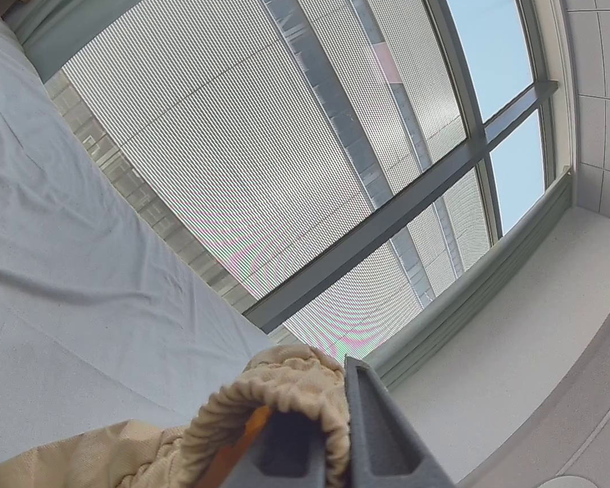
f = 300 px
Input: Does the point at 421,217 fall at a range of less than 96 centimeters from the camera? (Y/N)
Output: N
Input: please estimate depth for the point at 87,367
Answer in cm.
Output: 39.9
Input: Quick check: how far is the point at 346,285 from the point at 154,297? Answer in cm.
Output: 104.0
